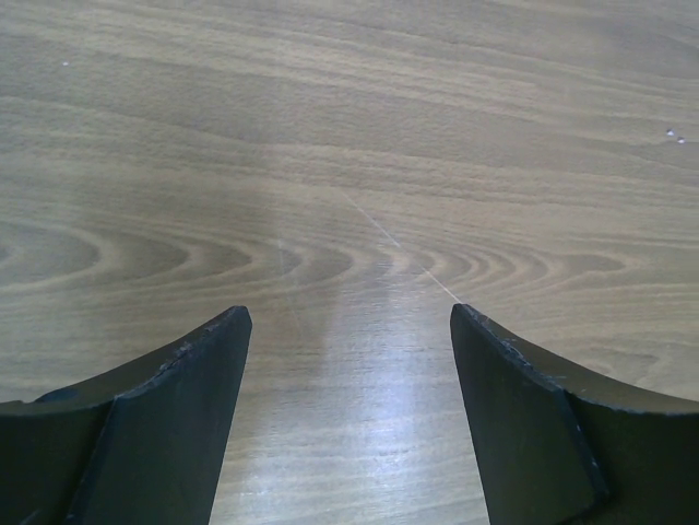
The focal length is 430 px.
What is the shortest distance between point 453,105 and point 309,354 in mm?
154

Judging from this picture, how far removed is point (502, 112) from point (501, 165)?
31 mm

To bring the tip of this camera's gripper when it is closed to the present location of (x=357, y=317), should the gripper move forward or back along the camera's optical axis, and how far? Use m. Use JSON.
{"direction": "forward", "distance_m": 0.063}

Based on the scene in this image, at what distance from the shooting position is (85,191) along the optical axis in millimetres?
181

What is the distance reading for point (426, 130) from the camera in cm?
22.8

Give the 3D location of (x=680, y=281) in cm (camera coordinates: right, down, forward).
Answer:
(21.3, 1.0, 27.5)

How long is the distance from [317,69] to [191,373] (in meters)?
0.169

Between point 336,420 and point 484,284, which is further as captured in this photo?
point 484,284

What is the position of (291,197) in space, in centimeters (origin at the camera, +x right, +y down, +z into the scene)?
(-3.0, -3.3, 20.6)

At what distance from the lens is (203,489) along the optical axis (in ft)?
0.346

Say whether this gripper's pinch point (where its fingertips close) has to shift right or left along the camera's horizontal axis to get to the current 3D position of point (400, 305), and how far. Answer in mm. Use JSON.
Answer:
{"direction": "right", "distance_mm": 26}

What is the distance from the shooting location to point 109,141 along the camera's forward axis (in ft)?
0.604

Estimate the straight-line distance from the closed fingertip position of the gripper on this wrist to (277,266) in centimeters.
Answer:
6.5

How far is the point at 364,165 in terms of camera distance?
0.712 ft

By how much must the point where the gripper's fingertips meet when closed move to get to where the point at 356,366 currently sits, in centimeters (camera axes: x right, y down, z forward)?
(0.4, 3.2, 6.1)

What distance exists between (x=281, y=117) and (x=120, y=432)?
0.556 ft

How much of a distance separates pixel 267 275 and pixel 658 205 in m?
0.252

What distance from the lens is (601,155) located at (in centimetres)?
26.1

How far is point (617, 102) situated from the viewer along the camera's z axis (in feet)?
0.877

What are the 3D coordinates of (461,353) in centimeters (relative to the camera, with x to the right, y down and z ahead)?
(3.5, 2.8, 13.8)

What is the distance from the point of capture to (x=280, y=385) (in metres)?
0.200

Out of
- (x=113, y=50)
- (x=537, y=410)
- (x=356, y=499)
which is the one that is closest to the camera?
(x=537, y=410)

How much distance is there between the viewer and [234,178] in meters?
0.198

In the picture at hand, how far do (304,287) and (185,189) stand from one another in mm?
70

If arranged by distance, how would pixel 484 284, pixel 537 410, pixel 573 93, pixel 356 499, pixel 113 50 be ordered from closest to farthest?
pixel 537 410
pixel 113 50
pixel 356 499
pixel 484 284
pixel 573 93

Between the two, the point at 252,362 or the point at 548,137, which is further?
the point at 548,137
